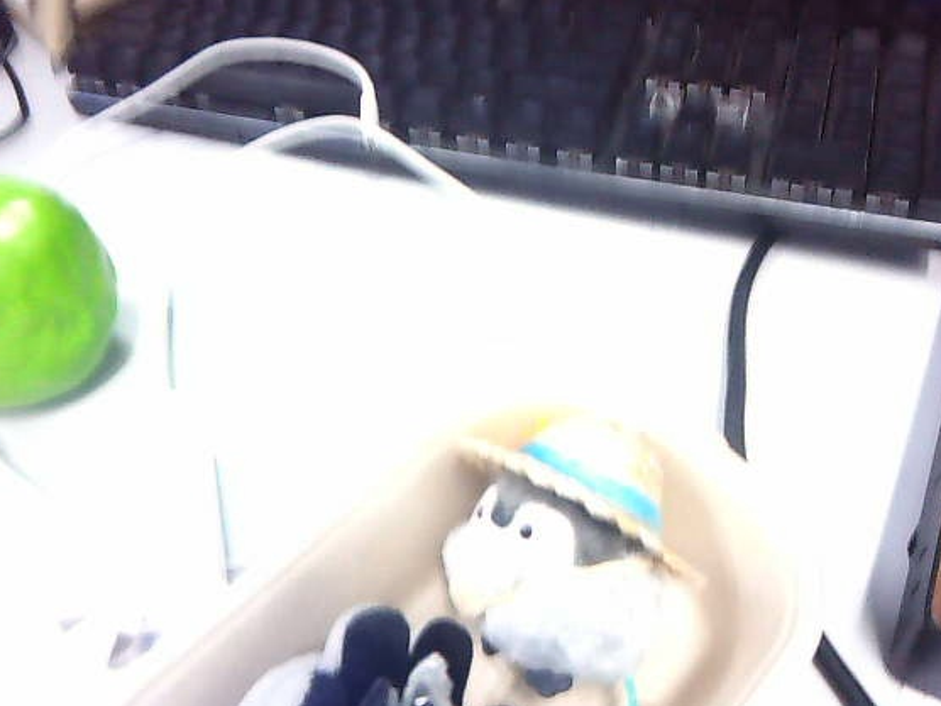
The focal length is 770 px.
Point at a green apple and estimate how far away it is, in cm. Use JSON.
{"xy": [17, 297], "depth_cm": 24.9}
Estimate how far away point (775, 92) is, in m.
0.34
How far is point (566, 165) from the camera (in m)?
0.33
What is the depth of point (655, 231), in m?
0.34
